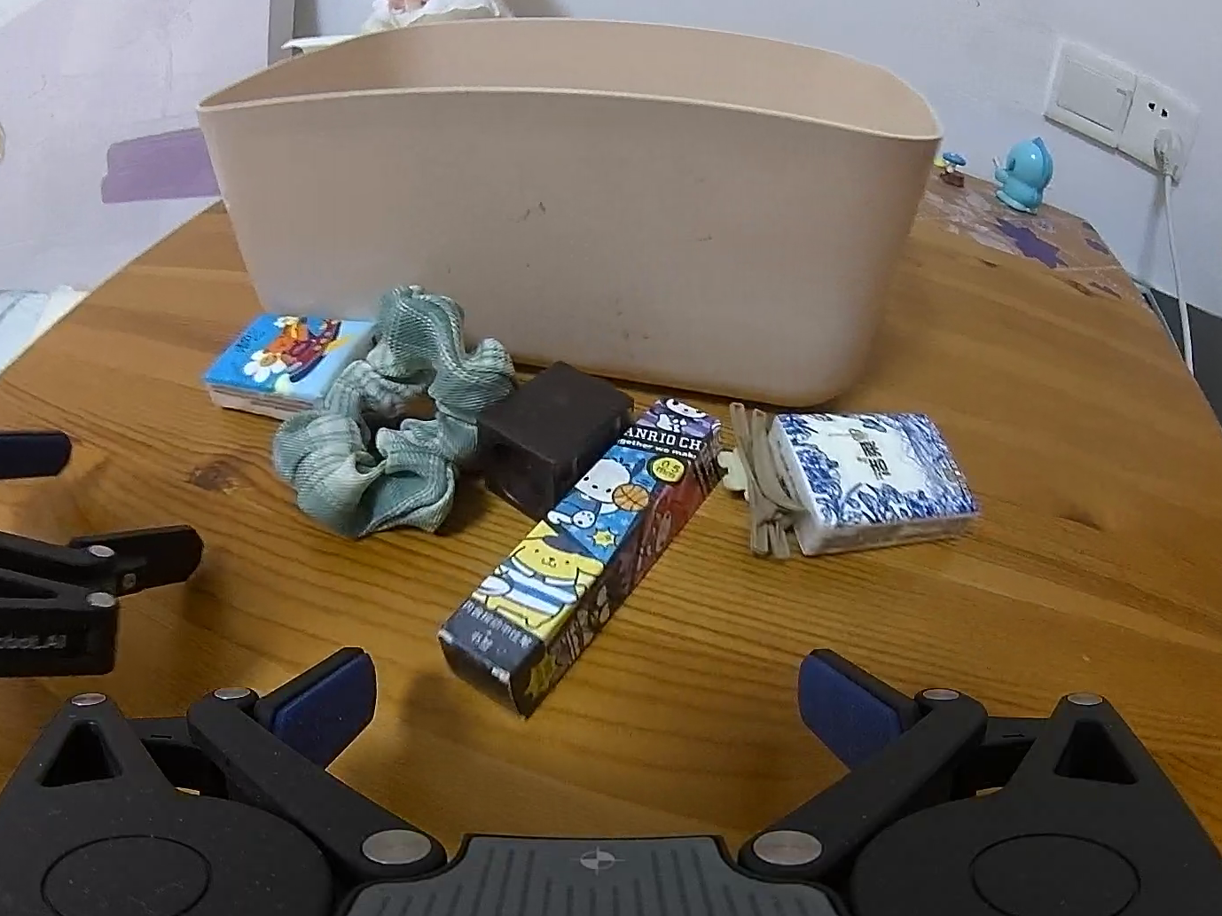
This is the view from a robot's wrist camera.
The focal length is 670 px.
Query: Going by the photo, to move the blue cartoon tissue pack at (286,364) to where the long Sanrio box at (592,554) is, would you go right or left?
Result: right
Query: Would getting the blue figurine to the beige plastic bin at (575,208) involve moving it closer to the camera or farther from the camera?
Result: closer
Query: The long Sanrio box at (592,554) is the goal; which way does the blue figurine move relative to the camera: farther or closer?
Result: closer
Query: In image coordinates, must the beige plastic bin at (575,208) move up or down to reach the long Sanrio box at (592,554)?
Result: down
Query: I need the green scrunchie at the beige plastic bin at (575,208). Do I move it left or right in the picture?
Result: right
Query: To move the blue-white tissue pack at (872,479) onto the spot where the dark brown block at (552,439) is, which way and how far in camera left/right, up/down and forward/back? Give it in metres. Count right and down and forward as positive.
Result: (-0.100, -0.011, -0.003)
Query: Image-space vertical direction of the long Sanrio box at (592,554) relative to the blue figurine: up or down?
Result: down
